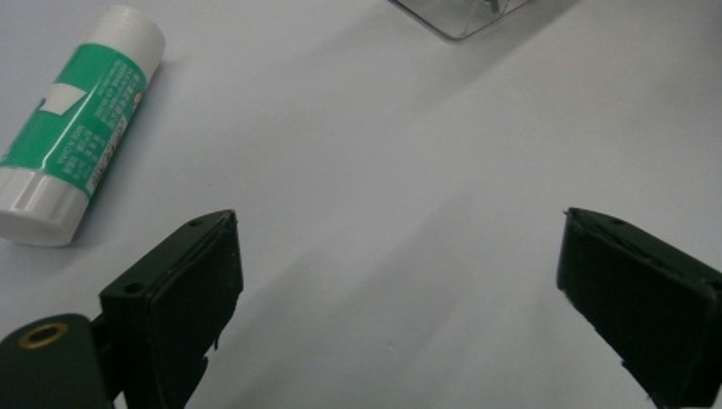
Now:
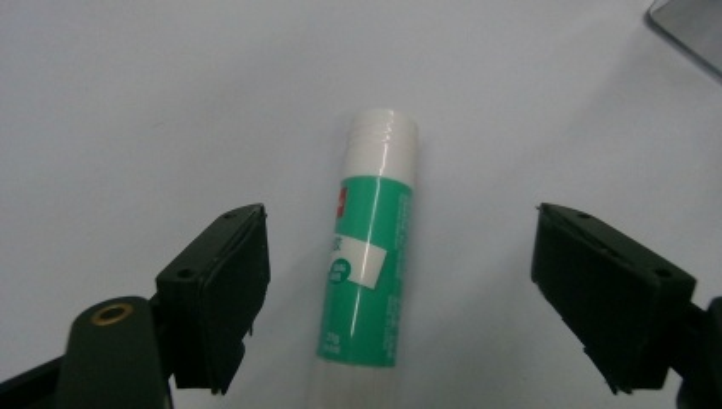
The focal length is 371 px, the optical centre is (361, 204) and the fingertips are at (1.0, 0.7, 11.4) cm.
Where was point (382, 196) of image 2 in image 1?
[97, 57]
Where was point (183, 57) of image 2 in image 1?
out of view
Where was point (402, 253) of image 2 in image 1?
[110, 104]
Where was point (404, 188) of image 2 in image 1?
[125, 58]
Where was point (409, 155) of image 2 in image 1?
[141, 42]
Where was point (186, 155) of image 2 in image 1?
out of view
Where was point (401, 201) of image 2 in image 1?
[117, 65]
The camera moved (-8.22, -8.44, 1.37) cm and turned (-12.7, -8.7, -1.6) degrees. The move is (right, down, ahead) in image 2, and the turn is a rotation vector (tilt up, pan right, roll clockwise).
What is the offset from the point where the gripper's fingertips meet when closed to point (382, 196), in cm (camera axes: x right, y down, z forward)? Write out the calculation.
In image 1: (97, 57)
Lens distortion: small
Corrected for the turn = (97, 57) rotated by (12.7, 8.7, 1.6) degrees = (155, -36)
Disparity in y = -36 - 196 = -232 px
Pixels from centre = -36 - 204 = -240 px
Depth = (focal length * move down - pixels from centre * move ahead) / disparity = (371 * (-8.44) - (-240) * 1.37) / (-232) = (-3131.24 - (-328.8)) / (-232) = -2802.44 / (-232) = 12.1 cm
Right of the camera = (x - centre x) * depth / focal length = (382 - 361) * 12.1 / 371 = 0.7 cm
Down from the camera = (y - centre y) * depth / focal length = (196 - 204) * 12.1 / 371 = -0.3 cm
From the fingertips = (right, down, depth) - fingertips = (0.7, -0.3, 12.1) - (1.0, 0.7, 11.4) = (-0.3, -1.0, 0.7) cm
If I closed now, would that point be between the fingertips? maybe
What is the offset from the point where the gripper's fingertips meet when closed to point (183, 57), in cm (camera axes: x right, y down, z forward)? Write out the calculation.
In image 1: out of view, so can't triangulate
Estimated depth: about 16.8 cm
Right of the camera: about -8.2 cm
Down from the camera: about -6.8 cm
From the fingertips = (right, down, depth) - fingertips = (-8.2, -6.8, 16.8) - (1.0, 0.7, 11.4) = (-9.2, -7.5, 5.4) cm
If I closed now, would that point be between the fingertips? no
